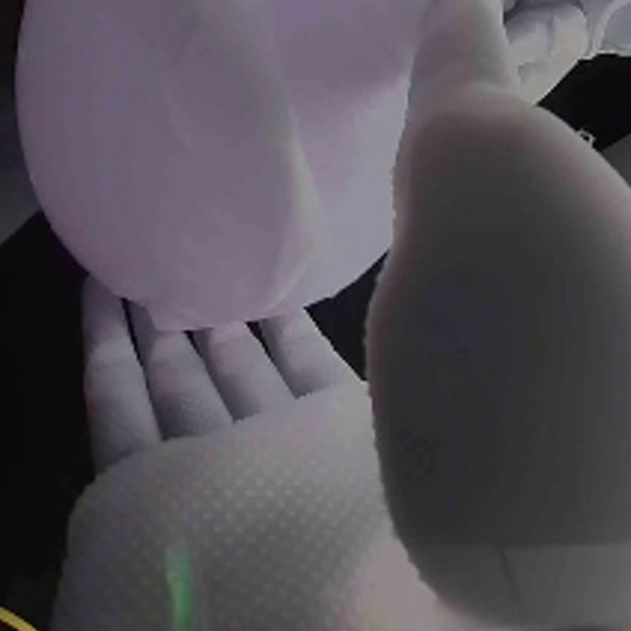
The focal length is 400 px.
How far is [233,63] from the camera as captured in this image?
8.0 centimetres

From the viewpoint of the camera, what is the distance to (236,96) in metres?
0.083

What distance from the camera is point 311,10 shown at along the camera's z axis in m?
0.076

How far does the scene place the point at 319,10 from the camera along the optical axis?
76mm

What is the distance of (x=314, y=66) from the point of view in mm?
83

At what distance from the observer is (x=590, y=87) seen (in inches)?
80.62
